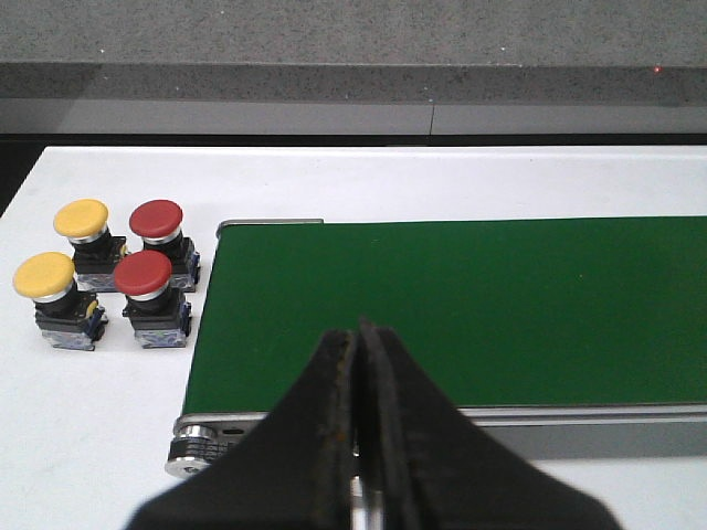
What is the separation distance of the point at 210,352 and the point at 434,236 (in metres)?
0.175

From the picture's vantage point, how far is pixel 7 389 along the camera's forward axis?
0.385 m

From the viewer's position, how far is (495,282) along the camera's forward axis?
365 mm

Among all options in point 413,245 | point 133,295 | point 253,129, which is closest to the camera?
point 133,295

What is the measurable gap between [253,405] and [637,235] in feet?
0.959

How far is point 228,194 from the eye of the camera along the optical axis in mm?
529

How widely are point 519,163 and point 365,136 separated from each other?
0.164 meters

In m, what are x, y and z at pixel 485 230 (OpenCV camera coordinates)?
(0.097, -0.008, 0.400)

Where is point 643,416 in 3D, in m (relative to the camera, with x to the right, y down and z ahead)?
(0.163, 0.100, 0.308)

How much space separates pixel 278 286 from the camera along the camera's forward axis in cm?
36.4

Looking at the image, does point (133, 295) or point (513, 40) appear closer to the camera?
point (133, 295)

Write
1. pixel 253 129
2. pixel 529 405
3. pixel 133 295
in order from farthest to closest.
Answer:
pixel 253 129
pixel 133 295
pixel 529 405

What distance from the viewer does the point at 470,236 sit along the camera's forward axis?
39.5 cm

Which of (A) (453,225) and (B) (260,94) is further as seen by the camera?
(B) (260,94)

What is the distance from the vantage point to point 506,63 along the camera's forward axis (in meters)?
0.512

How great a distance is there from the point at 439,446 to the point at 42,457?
36.8 centimetres

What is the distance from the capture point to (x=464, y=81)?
0.524 metres

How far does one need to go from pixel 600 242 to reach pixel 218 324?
0.271 meters

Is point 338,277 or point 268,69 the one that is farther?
point 268,69

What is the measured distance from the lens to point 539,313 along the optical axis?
0.348 m

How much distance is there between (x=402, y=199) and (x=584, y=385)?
0.850 ft

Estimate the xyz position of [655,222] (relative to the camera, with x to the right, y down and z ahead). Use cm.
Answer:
(22.2, -1.3, 40.4)

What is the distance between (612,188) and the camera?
0.533 metres
